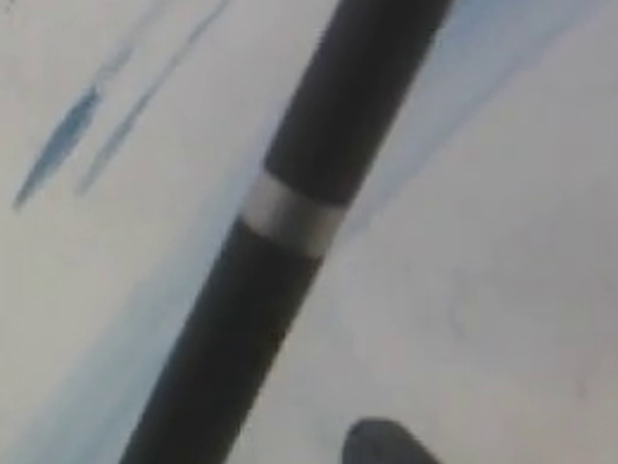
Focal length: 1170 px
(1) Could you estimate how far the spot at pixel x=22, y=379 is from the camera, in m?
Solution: about 0.173 meters
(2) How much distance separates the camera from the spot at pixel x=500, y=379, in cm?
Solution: about 14.9 centimeters
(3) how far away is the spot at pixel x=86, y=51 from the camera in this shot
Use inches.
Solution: about 6.4 inches
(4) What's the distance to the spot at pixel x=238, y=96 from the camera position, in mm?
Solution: about 155 millimeters
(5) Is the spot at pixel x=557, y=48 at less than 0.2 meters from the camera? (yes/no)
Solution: yes
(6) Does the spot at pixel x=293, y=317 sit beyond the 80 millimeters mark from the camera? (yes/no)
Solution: yes
